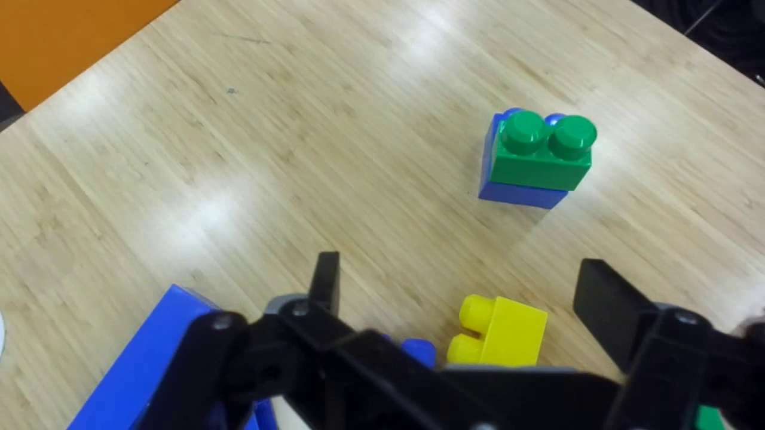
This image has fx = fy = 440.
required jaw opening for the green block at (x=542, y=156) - 64 millimeters
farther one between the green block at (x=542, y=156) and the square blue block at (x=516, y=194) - The square blue block
